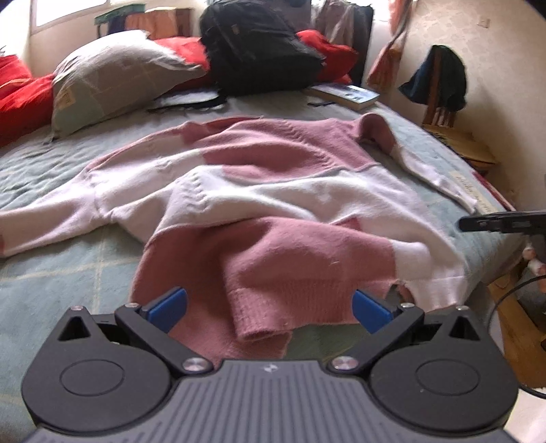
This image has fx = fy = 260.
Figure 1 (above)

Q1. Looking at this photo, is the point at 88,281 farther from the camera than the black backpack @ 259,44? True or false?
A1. False.

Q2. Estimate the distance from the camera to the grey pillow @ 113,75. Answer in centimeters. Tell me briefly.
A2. Looks like 48.5 centimeters.

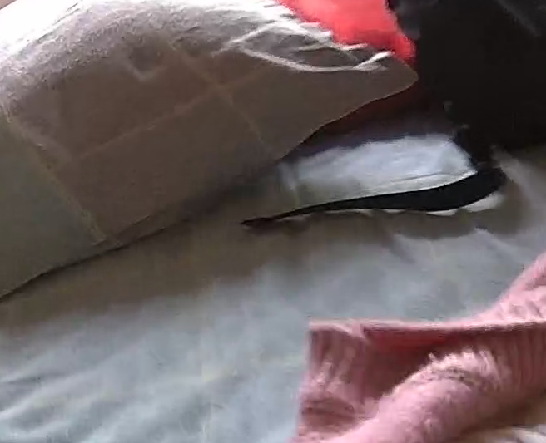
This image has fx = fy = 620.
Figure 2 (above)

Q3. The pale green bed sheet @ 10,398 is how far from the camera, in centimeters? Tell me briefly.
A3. About 34.9 centimeters.

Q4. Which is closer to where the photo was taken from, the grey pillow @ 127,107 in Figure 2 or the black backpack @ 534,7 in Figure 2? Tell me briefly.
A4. The black backpack is the nearer one.

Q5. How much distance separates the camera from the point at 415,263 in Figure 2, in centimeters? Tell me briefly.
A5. Roughly 39.9 centimeters from the viewpoint.

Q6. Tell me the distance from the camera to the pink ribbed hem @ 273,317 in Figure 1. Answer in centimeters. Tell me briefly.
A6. 18.8 centimeters or so.

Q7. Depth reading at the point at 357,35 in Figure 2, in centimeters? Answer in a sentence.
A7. The camera is 67.6 centimeters from the point at 357,35 in Figure 2.

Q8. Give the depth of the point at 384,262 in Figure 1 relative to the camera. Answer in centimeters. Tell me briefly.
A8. About 24.0 centimeters from the camera.

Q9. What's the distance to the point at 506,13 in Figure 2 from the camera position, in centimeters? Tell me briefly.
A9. The point at 506,13 in Figure 2 sits about 46.1 centimeters away.

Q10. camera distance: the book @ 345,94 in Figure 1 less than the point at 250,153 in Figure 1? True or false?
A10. False.

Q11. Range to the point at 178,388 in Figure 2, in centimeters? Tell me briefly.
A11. Around 33.1 centimeters.

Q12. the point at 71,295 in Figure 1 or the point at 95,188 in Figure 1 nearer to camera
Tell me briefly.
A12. The point at 71,295 in Figure 1, I think.

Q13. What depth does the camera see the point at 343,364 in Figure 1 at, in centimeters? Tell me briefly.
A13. Somewhere near 5.9 centimeters.

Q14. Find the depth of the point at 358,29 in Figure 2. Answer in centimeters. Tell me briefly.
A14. Somewhere near 69.8 centimeters.

